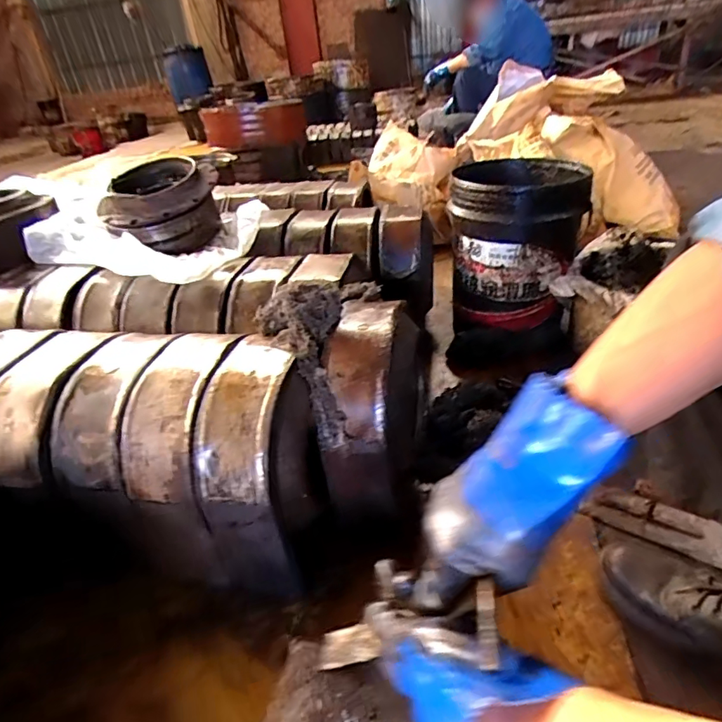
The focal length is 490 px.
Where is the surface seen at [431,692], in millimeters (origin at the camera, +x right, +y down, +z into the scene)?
(47, 221, 325)

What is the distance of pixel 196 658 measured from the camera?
61.3 cm

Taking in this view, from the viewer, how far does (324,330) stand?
2.173 ft

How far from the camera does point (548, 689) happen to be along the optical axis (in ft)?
1.006

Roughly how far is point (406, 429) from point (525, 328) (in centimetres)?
46.4

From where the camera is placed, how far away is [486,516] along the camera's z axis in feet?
1.183

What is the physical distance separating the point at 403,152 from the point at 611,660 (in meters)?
1.870

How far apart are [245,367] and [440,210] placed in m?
1.310

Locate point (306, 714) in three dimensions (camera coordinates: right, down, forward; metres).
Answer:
(-0.051, 0.329, 0.454)

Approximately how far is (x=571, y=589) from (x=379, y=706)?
31.8 centimetres

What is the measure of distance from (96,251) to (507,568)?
957 mm

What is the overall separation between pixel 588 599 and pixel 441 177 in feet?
5.505

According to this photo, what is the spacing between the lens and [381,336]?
25.69 inches

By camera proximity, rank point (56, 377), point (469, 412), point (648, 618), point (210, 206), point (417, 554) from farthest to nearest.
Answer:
1. point (210, 206)
2. point (469, 412)
3. point (417, 554)
4. point (56, 377)
5. point (648, 618)

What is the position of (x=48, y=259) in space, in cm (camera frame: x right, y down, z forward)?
(-64.3, -20.8, 100.4)

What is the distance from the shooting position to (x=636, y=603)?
1.946 ft

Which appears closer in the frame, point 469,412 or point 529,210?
point 469,412

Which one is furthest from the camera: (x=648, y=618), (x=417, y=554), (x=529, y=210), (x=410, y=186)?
(x=410, y=186)

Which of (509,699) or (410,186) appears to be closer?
(509,699)

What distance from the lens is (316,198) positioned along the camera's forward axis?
133.6 centimetres

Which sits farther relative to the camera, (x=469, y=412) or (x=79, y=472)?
(x=469, y=412)

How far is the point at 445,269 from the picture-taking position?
1.511 meters

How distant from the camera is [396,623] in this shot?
16.12 inches
